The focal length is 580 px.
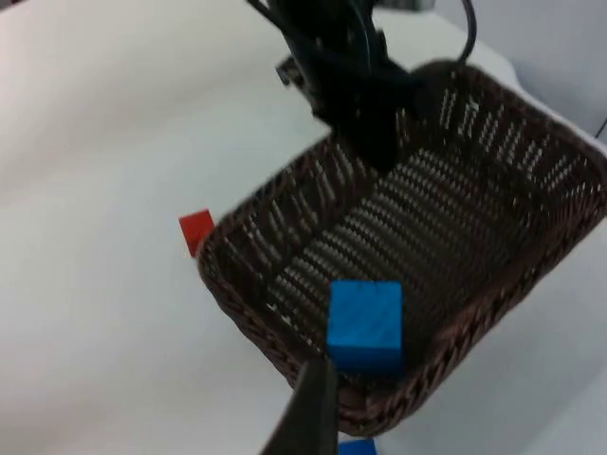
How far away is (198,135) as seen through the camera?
0.641 meters

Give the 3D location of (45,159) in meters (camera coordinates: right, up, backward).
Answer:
(-0.271, 0.089, -0.615)

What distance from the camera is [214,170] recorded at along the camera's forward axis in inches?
24.19

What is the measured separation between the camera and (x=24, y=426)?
0.465m

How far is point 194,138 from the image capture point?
25.08 inches

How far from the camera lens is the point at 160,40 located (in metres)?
0.725

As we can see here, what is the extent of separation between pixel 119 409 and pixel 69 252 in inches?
6.55

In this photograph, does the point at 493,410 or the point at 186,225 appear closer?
the point at 493,410

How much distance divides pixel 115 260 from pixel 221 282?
155mm

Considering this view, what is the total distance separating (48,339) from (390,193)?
1.118ft

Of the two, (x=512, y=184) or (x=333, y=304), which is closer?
(x=333, y=304)

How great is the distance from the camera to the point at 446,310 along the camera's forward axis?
50.6 centimetres

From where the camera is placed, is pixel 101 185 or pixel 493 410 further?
pixel 101 185

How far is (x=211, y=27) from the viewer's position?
0.740 m

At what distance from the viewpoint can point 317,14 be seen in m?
0.388

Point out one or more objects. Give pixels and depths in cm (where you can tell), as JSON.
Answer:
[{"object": "red block", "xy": [196, 230], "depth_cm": 53.5}, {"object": "basket", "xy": [257, 314]}, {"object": "large blue block", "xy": [365, 325], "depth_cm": 43.8}]

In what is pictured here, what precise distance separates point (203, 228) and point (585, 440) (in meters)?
0.369

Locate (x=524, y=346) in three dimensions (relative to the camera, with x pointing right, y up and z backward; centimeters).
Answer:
(19.6, -9.0, -51.2)
